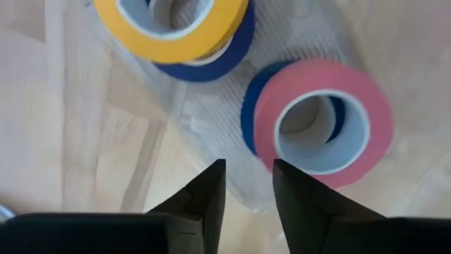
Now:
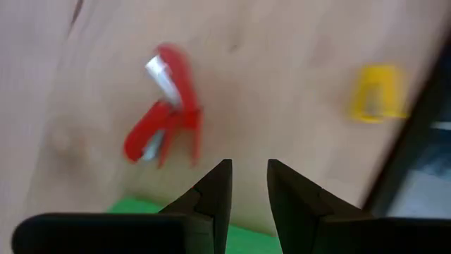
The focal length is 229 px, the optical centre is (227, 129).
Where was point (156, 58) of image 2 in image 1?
out of view
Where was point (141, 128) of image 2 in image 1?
out of view
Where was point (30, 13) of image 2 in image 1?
out of view
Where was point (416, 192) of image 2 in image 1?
out of view
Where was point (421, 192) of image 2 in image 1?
out of view
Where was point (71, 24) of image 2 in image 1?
out of view
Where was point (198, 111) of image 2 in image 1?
out of view
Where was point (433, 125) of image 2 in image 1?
out of view
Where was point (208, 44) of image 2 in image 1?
out of view
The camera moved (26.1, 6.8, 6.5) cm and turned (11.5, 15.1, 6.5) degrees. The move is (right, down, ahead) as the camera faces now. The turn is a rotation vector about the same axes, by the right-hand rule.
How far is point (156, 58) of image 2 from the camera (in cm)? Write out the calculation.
Same point in image 1: out of view, so can't triangulate
Depth: about 14.0 cm
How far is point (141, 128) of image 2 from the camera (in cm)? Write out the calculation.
Same point in image 1: out of view, so can't triangulate
Depth: about 14.7 cm
